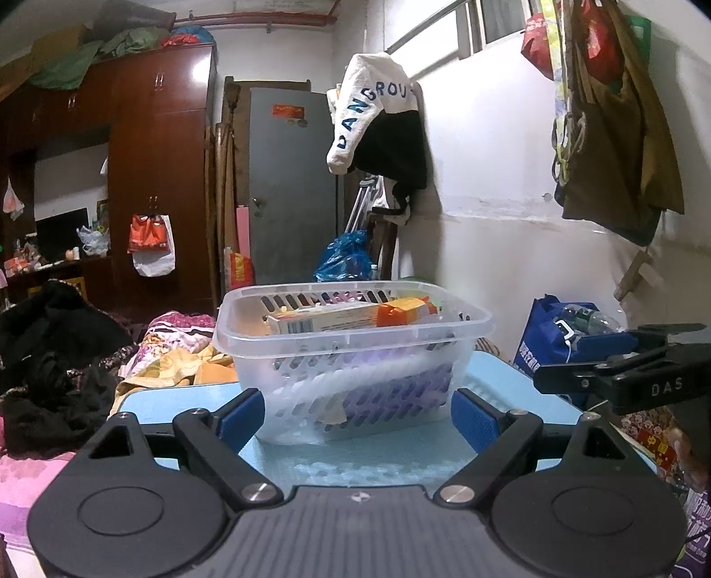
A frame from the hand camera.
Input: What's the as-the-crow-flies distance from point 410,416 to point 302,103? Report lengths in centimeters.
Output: About 279.5 cm.
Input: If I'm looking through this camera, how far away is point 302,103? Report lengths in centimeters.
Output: About 249.7 cm.
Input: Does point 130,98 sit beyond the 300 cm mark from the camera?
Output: No.
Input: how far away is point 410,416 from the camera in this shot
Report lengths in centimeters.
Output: About 34.4 cm.
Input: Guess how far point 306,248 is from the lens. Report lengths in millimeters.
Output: About 2821 mm.
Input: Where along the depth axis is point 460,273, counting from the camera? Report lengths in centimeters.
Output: About 130.2 cm.
